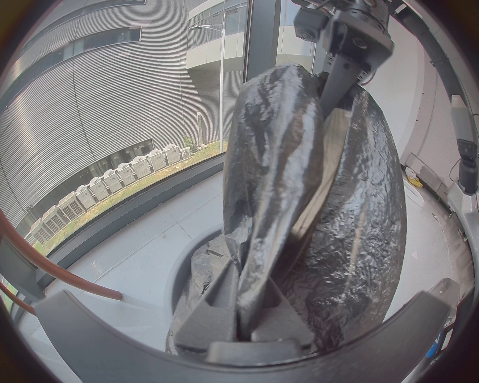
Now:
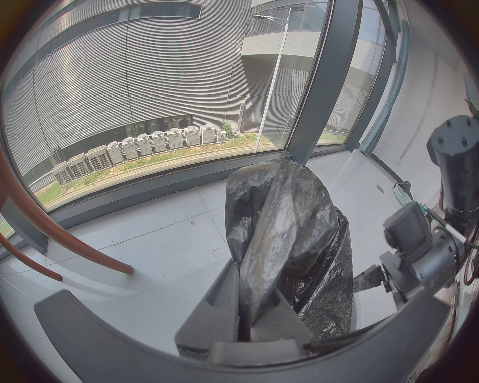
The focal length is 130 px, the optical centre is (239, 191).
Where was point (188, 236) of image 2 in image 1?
[164, 249]
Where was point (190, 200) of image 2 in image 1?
[159, 216]
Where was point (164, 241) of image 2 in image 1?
[143, 261]
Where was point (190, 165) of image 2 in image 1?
[151, 185]
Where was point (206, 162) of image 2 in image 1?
[166, 178]
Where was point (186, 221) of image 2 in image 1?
[158, 237]
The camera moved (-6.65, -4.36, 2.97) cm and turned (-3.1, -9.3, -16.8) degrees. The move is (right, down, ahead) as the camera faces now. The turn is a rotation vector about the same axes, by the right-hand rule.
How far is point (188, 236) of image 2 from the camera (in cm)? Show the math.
Match in image 1: (164, 249)
Lens distortion: too large to triangulate
Depth: about 39.2 cm
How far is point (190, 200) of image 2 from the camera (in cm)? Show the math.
Match in image 1: (159, 216)
Lens distortion: too large to triangulate
Depth: about 49.2 cm
